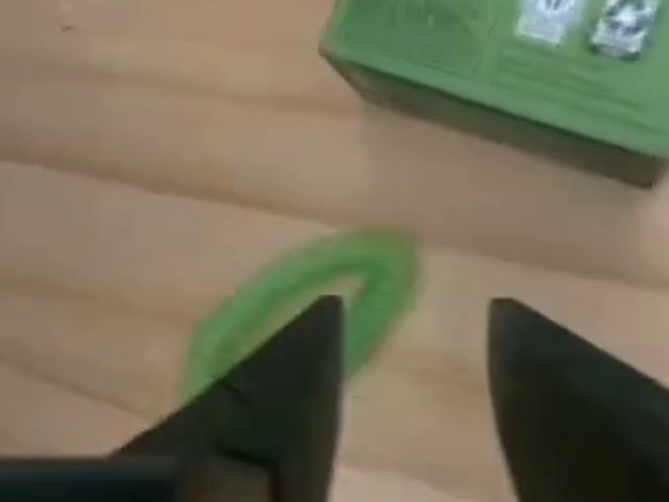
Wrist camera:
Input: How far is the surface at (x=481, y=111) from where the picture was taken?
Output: It's 13.2 centimeters away.
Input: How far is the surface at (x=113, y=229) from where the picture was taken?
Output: It's 18.4 centimeters away.
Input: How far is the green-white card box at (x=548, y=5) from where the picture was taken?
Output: It's 12.4 centimeters away.
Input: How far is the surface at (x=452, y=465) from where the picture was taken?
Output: It's 14.8 centimeters away.
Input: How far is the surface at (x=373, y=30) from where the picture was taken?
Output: It's 13.5 centimeters away.
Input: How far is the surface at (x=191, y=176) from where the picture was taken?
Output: It's 17.8 centimeters away.
